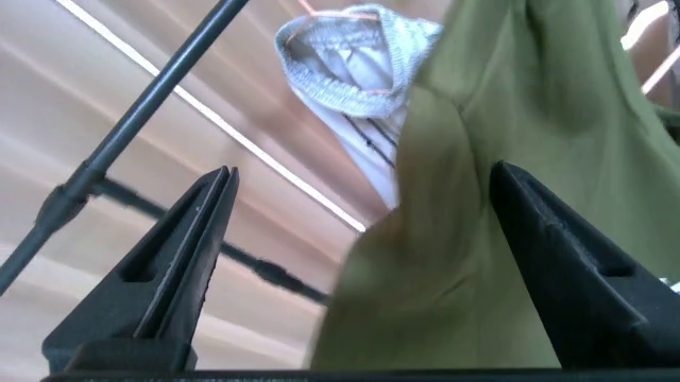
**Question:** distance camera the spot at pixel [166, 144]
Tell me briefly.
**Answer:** Roughly 23.4 in from the viewpoint.

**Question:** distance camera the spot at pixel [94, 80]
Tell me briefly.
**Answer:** Roughly 20.1 in from the viewpoint.

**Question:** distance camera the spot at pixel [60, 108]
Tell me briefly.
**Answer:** Roughly 20.0 in from the viewpoint.

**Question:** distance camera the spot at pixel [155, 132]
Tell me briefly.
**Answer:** Roughly 22.8 in from the viewpoint.

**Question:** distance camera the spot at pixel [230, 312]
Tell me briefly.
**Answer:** Roughly 32.2 in from the viewpoint.

